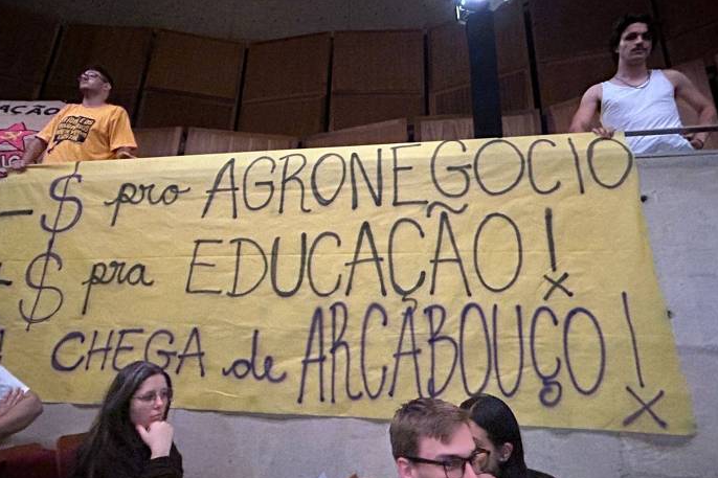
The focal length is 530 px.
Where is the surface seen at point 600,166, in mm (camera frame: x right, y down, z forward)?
(1105, -330, 2462)

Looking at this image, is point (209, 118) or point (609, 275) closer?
point (609, 275)

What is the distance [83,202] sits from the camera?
2.90 meters

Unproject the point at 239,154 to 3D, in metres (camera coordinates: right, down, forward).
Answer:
(-0.66, -0.46, 2.92)

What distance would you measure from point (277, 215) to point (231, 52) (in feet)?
16.2

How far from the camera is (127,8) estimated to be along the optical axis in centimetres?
734

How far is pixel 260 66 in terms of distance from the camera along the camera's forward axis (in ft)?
22.3

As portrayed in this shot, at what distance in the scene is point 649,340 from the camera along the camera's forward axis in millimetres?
2138

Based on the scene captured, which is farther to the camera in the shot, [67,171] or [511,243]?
[67,171]

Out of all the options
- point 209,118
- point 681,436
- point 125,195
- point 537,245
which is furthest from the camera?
point 209,118

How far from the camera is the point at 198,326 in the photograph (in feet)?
8.20

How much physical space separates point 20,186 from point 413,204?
7.32 feet

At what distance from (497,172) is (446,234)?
0.40m

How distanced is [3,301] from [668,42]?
6209mm

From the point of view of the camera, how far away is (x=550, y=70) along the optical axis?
5.82 meters

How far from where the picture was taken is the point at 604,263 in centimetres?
229

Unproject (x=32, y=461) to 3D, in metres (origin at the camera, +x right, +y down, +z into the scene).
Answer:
(-1.20, 0.82, 1.93)

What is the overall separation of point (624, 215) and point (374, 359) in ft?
4.13

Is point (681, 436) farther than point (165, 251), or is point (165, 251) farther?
point (165, 251)

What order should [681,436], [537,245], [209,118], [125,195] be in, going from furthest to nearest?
1. [209,118]
2. [125,195]
3. [537,245]
4. [681,436]

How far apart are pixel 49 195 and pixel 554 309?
106 inches

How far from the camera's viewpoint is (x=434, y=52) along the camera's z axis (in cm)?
647

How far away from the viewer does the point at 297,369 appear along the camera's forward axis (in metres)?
2.35
